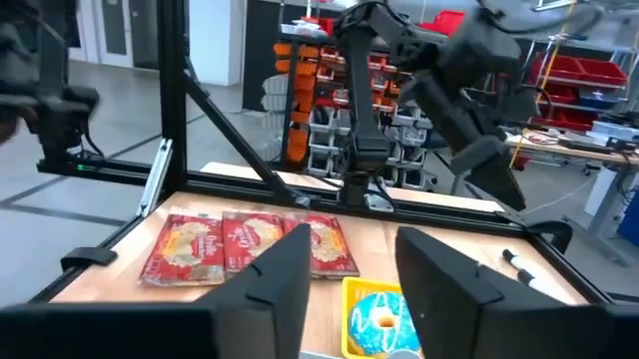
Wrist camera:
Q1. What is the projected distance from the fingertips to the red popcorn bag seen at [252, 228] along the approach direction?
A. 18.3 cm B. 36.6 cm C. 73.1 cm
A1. B

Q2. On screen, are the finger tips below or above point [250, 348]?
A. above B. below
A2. A

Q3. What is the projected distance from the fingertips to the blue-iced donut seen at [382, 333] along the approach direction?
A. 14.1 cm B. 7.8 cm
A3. A

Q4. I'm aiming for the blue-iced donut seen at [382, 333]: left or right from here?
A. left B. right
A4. B

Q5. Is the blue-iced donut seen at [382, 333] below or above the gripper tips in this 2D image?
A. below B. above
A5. A

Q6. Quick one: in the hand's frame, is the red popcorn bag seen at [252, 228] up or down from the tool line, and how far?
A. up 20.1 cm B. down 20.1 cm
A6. B

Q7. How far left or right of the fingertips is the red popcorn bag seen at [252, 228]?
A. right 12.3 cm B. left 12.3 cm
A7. B

